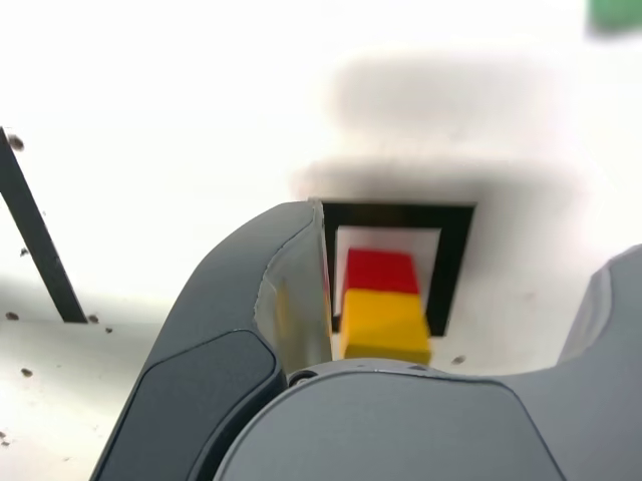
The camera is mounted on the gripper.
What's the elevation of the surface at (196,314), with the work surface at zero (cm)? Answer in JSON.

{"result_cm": 14.8}

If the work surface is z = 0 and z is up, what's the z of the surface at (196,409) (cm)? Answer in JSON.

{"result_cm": 16.9}

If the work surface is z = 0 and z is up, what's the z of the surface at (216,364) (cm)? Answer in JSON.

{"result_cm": 16.0}

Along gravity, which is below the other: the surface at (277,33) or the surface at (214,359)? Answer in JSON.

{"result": "surface at (277,33)"}

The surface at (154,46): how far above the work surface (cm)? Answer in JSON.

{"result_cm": 0.0}

